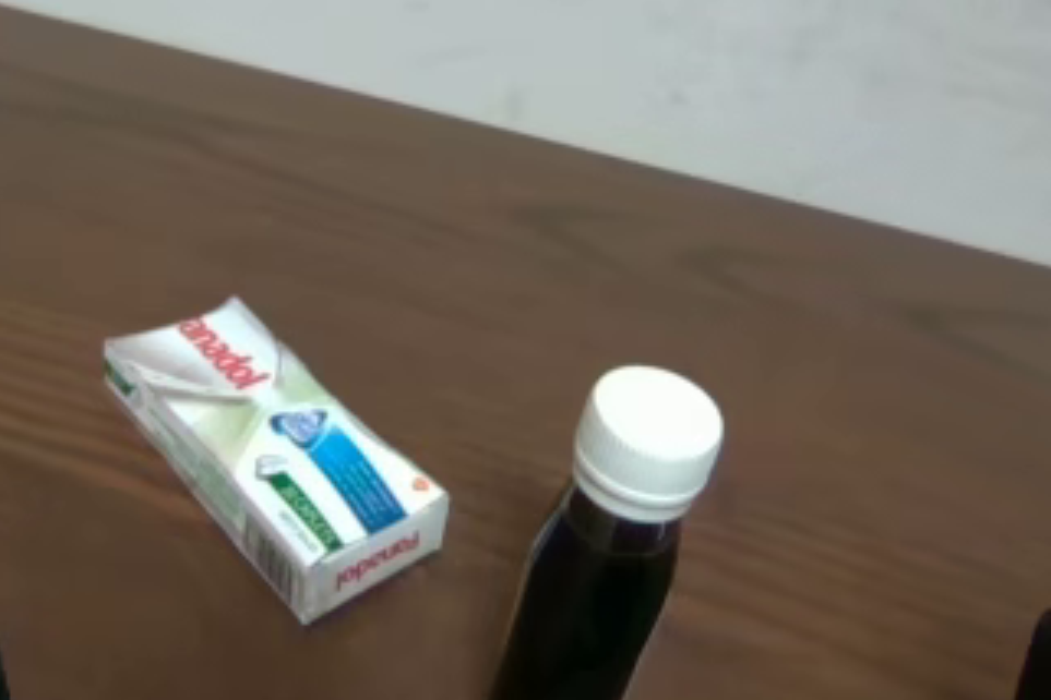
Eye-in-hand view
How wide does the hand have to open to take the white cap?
Looks like 2.8 cm.
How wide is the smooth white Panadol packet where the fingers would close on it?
Probably around 4.9 cm.
